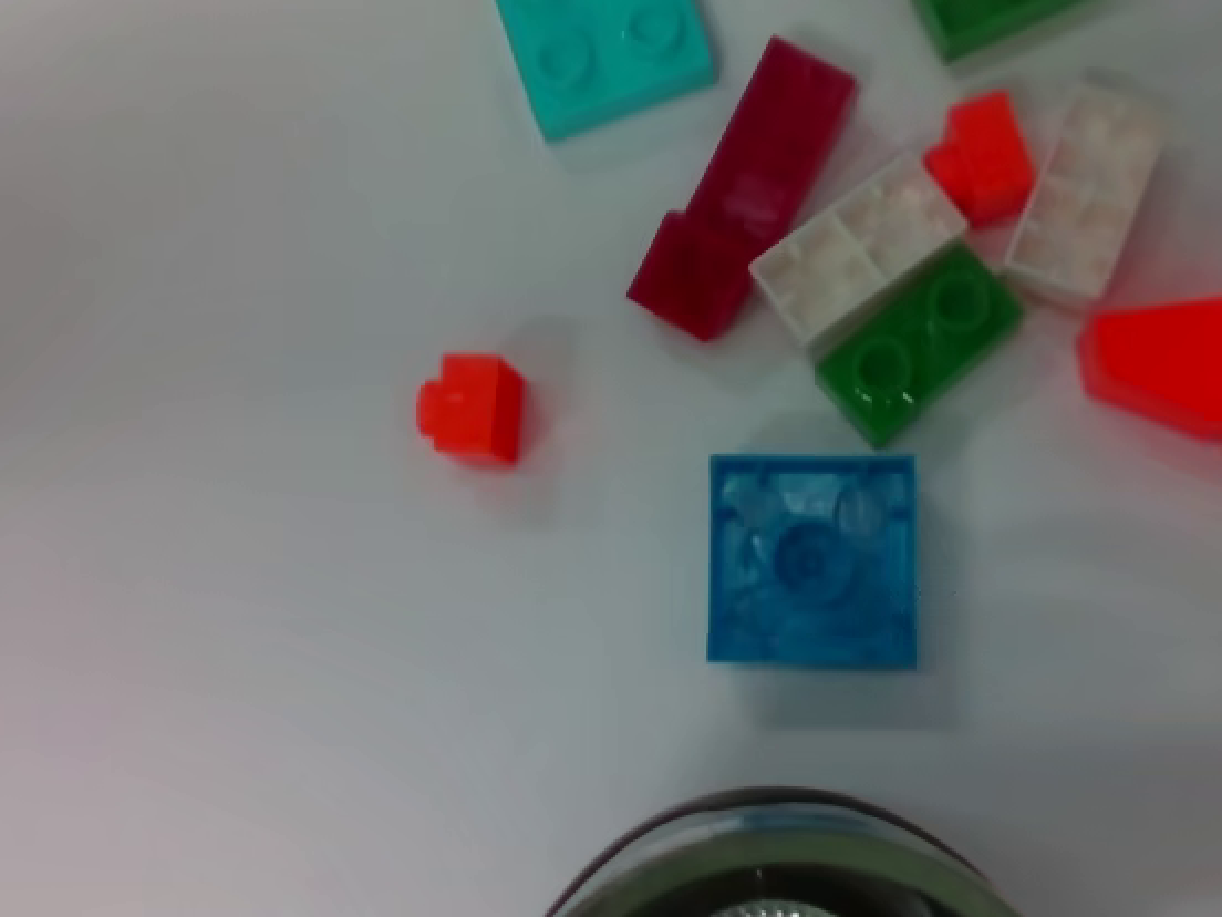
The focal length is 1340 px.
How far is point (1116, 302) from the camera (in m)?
0.214
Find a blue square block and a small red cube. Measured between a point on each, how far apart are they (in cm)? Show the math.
Blue square block: at (603, 21), depth ≈ 22.2 cm
Small red cube: at (470, 408), depth ≈ 20.7 cm
Difference in the image plane ≈ 6.7 cm
Depth difference = 22.2 - 20.7 = 1.5 cm
Distance = √(difference in the image plane² + depth difference²) = √(6.7² + 1.5²) = 6.9 cm
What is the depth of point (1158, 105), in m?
0.220
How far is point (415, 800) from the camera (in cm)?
21.0
